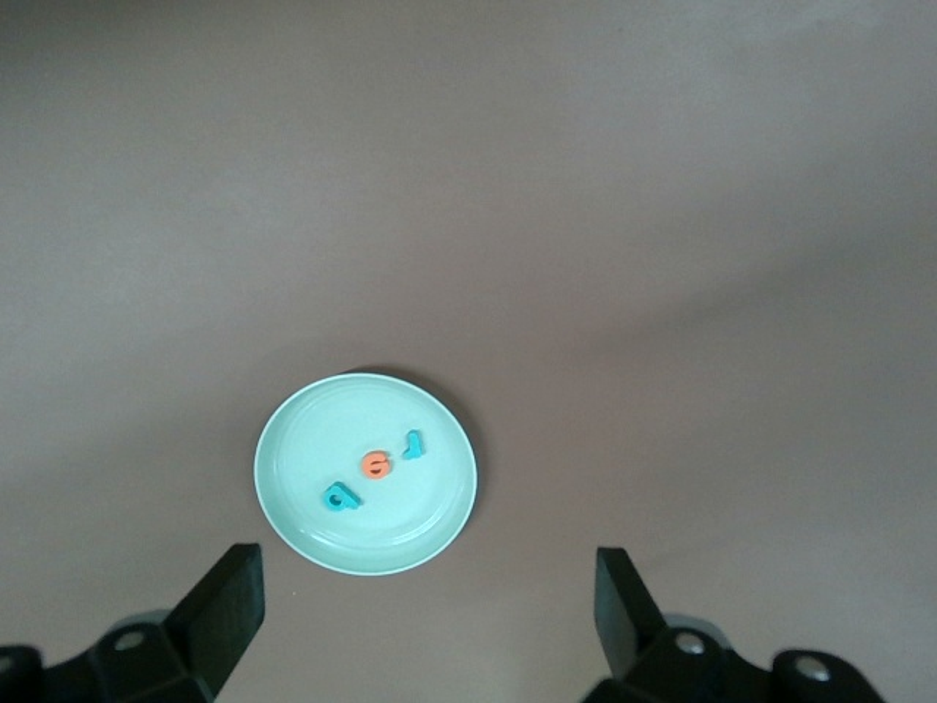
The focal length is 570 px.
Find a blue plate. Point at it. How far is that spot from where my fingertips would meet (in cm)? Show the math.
Where the fingertips would meet: at (434, 560), depth: about 16.4 cm
Blue plate: at (366, 475), depth: about 52.3 cm
Ahead = object depth - fingertip depth = 52.3 - 16.4 = 35.9 cm
Right of the fingertips: about -8.6 cm
Down from the fingertips: about 5.2 cm
Total distance = sqrt(ahead^2 + right^2 + down^2) = sqrt(35.9^2 + (-8.6)^2 + 5.2^2) = 37.3 cm
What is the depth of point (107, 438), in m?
0.521
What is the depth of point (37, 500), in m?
0.536
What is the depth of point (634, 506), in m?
0.542
